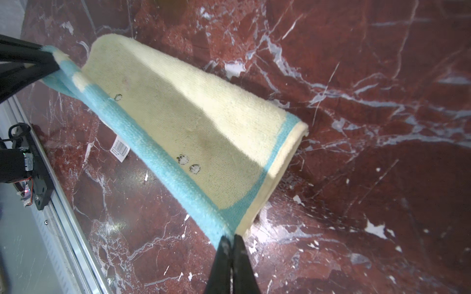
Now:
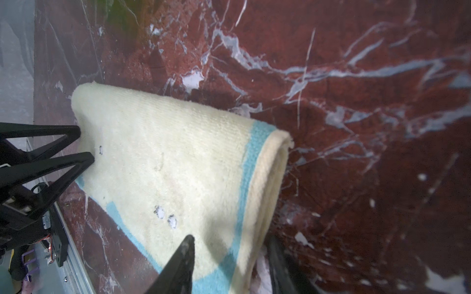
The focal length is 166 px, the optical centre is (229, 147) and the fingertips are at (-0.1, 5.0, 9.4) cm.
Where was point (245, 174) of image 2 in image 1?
[278, 142]
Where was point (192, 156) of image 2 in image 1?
[233, 123]
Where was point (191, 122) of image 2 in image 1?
[239, 99]
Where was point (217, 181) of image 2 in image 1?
[254, 144]
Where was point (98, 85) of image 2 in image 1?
[138, 42]
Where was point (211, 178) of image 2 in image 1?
[248, 141]
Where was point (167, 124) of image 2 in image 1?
[215, 95]
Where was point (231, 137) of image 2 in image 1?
[272, 117]
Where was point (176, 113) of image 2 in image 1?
[226, 89]
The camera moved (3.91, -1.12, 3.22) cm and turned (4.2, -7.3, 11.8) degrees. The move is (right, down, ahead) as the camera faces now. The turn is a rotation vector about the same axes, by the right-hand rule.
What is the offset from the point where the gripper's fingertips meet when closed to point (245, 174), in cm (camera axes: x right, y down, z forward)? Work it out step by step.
In image 1: (278, 142)
Lens distortion: small
Without the rotation = (278, 142) rotated by (-4.2, 7.3, -11.8) degrees = (301, 142)
Parallax in x = 301 - 245 = 56 px
Pixels from centre = 301 - 229 = 72 px
Depth = (focal length * move right - pixels from centre * move ahead) / parallax = (166 * 3.91 - 72 * 3.22) / 56 = (649.06 - 231.84) / 56 = 417.22 / 56 = 7.5 cm
Right of the camera = (x - centre x) * depth / focal length = (245 - 229) * 7.5 / 166 = 0.7 cm
Down from the camera = (y - centre y) * depth / focal length = (174 - 147) * 7.5 / 166 = 1.2 cm
Offset = (right, down, depth) - fingertips = (0.7, 1.2, 7.5) - (-0.1, 5.0, 9.4) = (0.8, -3.8, -1.9) cm
Between the fingers? no
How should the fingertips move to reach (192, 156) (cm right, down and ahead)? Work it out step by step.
In image 1: (233, 123)
Lens distortion: small
Without the rotation = (233, 123) rotated by (-4.2, 7.3, -11.8) degrees = (250, 133)
Parallax in x = 250 - 192 = 58 px
Pixels from centre = 250 - 229 = 21 px
Depth = (focal length * move right - pixels from centre * move ahead) / parallax = (166 * 3.91 - 21 * 3.22) / 58 = (649.06 - 67.62) / 58 = 581.44 / 58 = 10.0 cm
Right of the camera = (x - centre x) * depth / focal length = (192 - 229) * 10.0 / 166 = -2.2 cm
Down from the camera = (y - centre y) * depth / focal length = (156 - 147) * 10.0 / 166 = 0.5 cm
Offset = (right, down, depth) - fingertips = (-2.2, 0.5, 10.0) - (-0.1, 5.0, 9.4) = (-2.1, -4.5, 0.6) cm
Between the fingers? no
